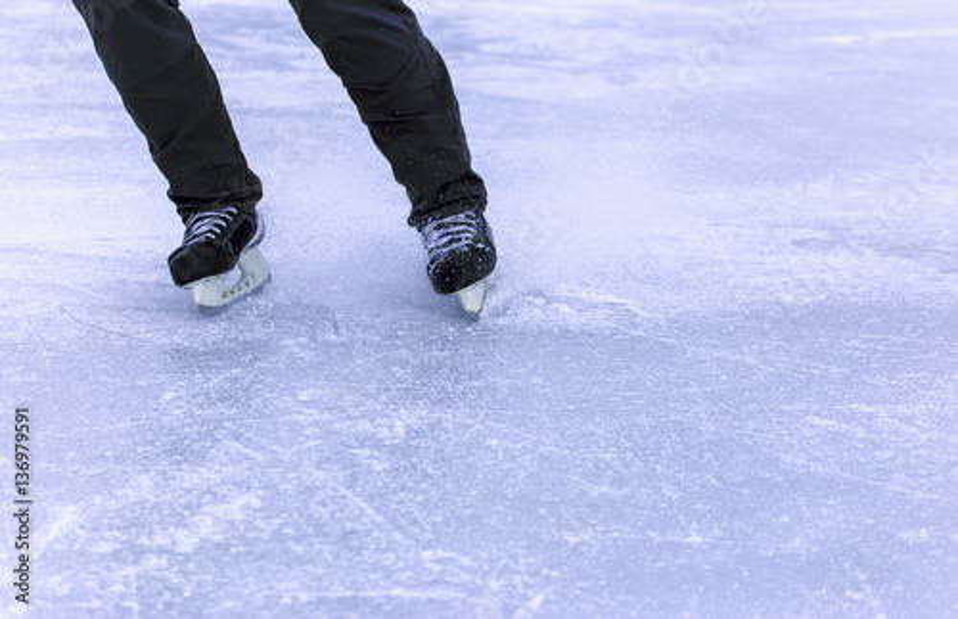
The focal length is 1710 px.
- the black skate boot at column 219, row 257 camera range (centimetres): 269.2
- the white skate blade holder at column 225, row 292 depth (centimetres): 274.5
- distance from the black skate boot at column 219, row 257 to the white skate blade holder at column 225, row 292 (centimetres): 7.6
